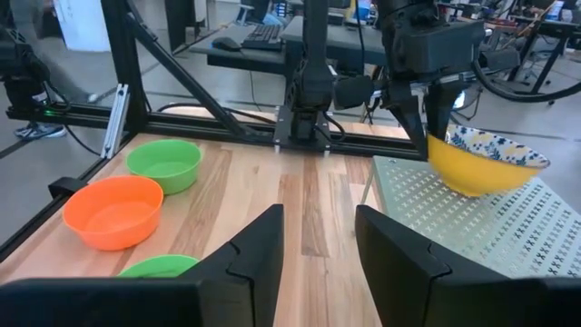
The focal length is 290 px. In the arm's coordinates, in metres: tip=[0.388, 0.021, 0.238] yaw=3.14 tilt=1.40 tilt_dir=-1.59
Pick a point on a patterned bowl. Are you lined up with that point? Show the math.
Patterned bowl: pixel (485, 164)
Where the gripper would land if lowered vertically: below the picture
Gap right in the picture ~ 0.189 m
Gap up in the picture ~ 0.163 m
Picture right, in the arm's axes = (cos(yaw), sin(yaw)) = (cos(3.14), sin(3.14)) = (-1.000, 0.002)
Picture up, in the arm's axes = (-sin(yaw), cos(yaw)) = (-0.002, -1.000)
Move = gap right * picture right + gap up * picture up = 0.189 * (-1.000, 0.002) + 0.163 * (-0.002, -1.000) = (-0.189, -0.163) m
Target = tip + move = (0.388, 0.021) + (-0.189, -0.163) = (0.199, -0.142) m
Length of the move = sqrt((-0.189)**2 + (-0.163)**2) = 0.250 m
Lined up (within 0.02 m)? 0.250 >= 0.02, so no
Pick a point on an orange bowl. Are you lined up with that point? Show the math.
Orange bowl: pixel (112, 210)
Where the gripper would land if lowered vertically: below the picture
Gap right in the picture ~ -0.253 m
Gap up in the picture ~ 0.259 m
Picture right, in the arm's axes = (cos(yaw), sin(yaw)) = (cos(3.14), sin(3.14)) = (-1.000, 0.002)
Picture up, in the arm's axes = (-sin(yaw), cos(yaw)) = (-0.002, -1.000)
Move = gap right * picture right + gap up * picture up = -0.253 * (-1.000, 0.002) + 0.259 * (-0.002, -1.000) = (0.252, -0.260) m
Target = tip + move = (0.388, 0.021) + (0.252, -0.260) = (0.640, -0.239) m
Length of the move = sqrt(0.252**2 + (-0.260)**2) = 0.362 m
Lined up (within 0.02 m)? 0.362 >= 0.02, so no
